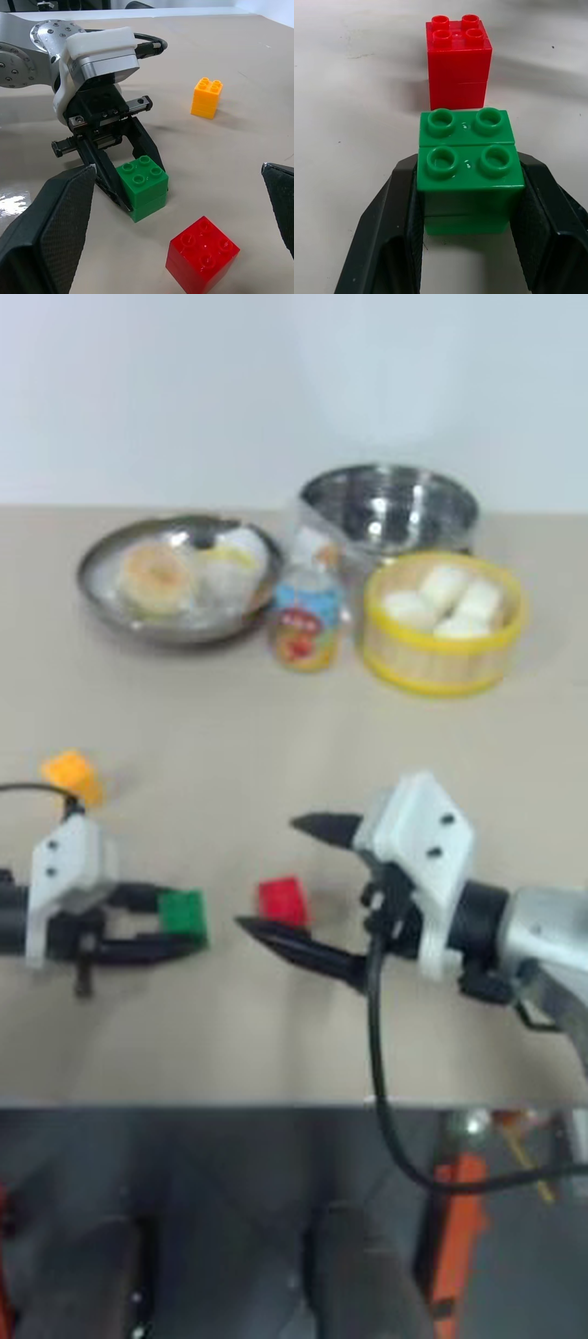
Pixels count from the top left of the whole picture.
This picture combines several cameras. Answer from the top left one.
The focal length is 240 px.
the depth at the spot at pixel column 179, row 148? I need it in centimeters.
approximately 25.8 cm
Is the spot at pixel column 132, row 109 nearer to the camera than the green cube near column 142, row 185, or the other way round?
the green cube near column 142, row 185
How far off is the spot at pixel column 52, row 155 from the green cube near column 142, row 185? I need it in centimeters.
approximately 11.9 cm
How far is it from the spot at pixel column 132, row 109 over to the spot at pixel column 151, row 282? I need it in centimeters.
approximately 13.4 cm
